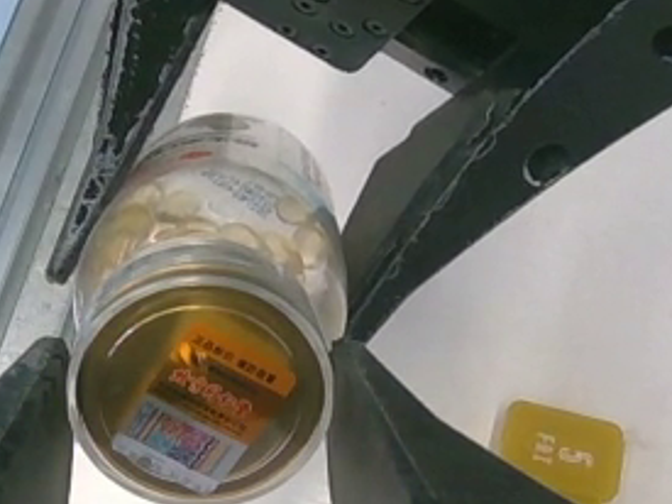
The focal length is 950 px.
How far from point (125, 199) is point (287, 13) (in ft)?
0.23

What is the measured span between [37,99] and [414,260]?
27.1cm

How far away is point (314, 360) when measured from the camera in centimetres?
13.9

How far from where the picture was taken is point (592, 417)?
369 mm

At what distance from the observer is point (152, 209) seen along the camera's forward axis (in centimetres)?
15.8

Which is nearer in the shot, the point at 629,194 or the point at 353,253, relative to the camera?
the point at 353,253

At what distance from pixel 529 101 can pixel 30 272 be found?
266mm

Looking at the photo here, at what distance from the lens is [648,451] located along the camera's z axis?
0.37m

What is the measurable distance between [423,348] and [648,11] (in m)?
0.24

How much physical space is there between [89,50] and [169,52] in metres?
0.26

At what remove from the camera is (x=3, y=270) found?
378mm

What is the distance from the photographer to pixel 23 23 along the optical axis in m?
0.42

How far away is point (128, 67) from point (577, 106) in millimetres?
79

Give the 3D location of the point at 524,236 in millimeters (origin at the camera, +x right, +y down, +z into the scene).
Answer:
(74, -6, 393)

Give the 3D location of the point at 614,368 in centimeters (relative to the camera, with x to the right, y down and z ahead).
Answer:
(10.4, 4.4, 37.6)

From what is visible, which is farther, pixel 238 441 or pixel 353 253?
pixel 353 253

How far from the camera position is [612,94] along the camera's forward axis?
0.537 feet

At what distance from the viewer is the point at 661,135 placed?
0.41 meters

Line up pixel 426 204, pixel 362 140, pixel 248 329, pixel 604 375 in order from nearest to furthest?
pixel 248 329
pixel 426 204
pixel 604 375
pixel 362 140

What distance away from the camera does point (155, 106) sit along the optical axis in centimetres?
17.7

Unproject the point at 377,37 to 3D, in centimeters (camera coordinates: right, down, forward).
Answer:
(0.9, -4.7, 21.1)

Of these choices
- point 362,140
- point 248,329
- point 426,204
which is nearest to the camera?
point 248,329
